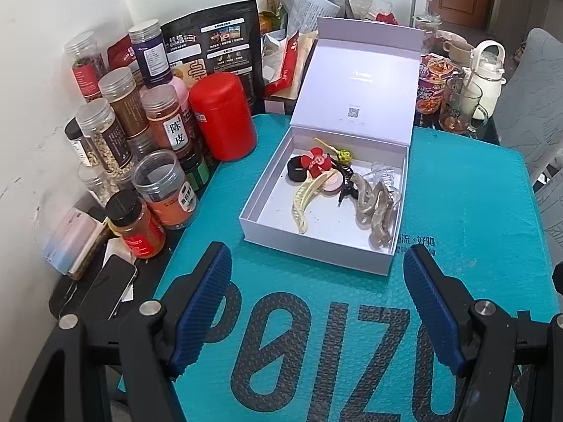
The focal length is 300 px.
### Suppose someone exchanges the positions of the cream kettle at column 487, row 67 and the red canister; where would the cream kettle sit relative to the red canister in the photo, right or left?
left

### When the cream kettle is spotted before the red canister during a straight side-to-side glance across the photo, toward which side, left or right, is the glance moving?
left

